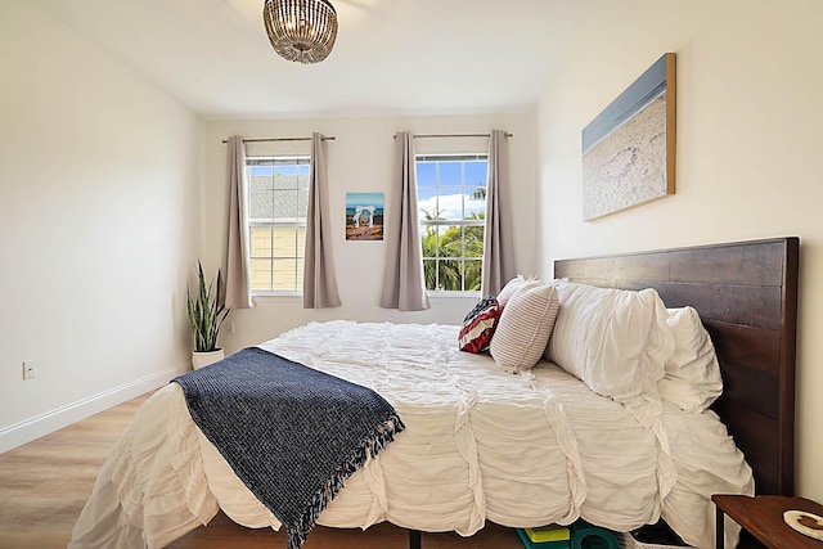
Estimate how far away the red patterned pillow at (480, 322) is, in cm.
224.4
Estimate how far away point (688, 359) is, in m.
1.434
